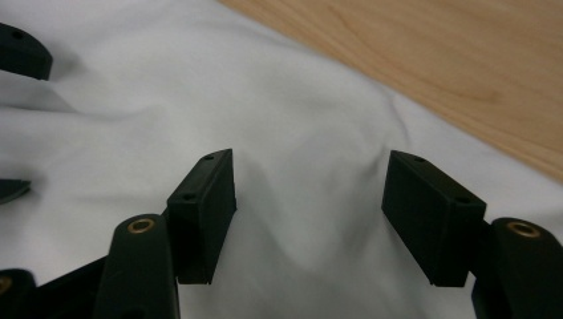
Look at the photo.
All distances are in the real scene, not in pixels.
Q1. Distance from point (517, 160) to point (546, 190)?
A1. 15 mm.

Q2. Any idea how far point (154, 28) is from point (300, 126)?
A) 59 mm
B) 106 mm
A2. B

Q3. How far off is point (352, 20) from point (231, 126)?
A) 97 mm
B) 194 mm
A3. A

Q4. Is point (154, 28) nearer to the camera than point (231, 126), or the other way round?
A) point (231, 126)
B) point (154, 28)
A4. A

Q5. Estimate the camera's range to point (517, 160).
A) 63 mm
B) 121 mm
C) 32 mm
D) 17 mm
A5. B

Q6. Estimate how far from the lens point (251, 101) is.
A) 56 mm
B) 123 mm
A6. B

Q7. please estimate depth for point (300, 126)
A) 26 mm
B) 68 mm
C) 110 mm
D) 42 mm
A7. C

